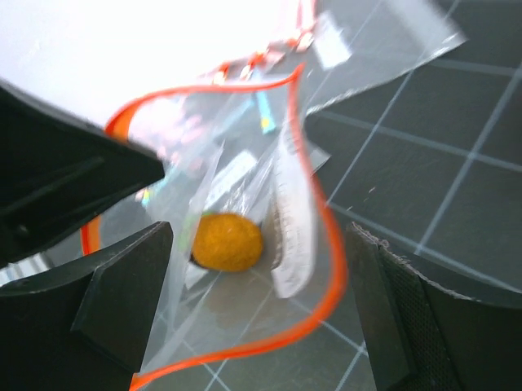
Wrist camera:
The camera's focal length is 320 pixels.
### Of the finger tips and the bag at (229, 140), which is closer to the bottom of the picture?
The finger tips are nearer the bottom of the picture than the bag at (229, 140).

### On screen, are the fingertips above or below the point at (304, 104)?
In the image, the fingertips are below the point at (304, 104).

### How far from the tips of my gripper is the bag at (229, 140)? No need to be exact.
Distance is 13 inches.

